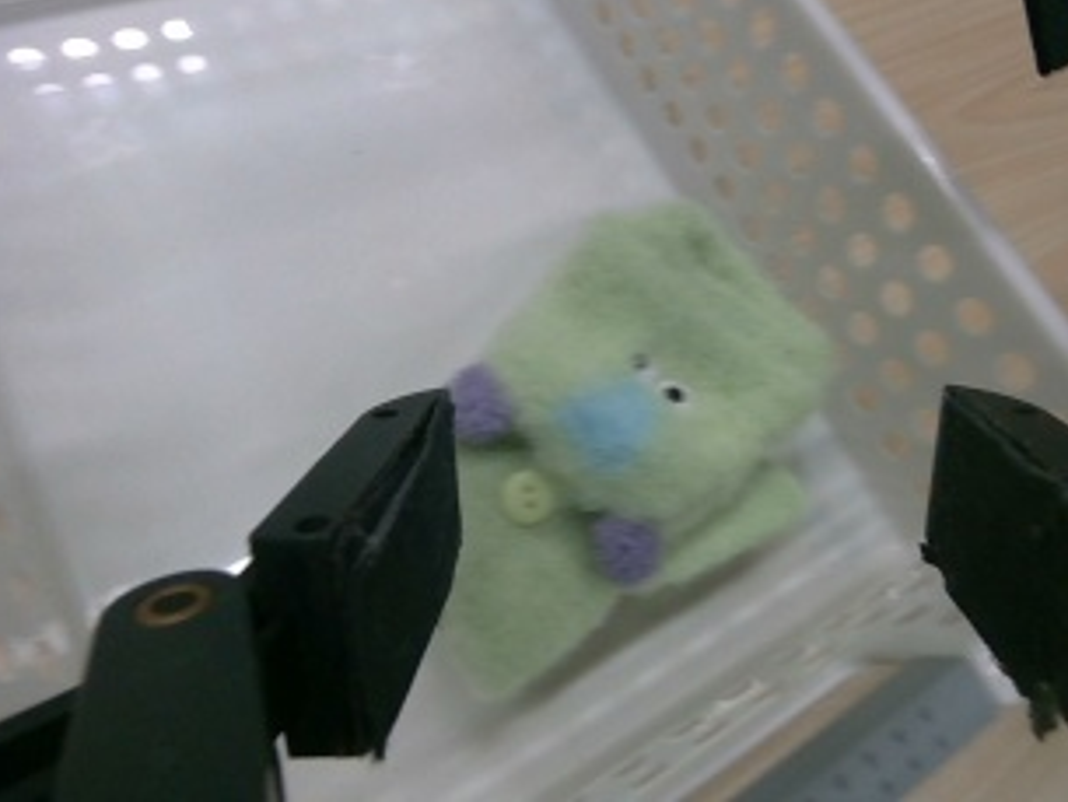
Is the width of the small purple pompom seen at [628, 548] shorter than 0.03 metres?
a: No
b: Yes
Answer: b
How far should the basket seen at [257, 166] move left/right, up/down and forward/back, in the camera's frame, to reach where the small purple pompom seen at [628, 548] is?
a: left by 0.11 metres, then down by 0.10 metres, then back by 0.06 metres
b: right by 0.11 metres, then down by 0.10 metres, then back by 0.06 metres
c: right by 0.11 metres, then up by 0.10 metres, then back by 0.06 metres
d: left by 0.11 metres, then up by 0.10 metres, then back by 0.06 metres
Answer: b
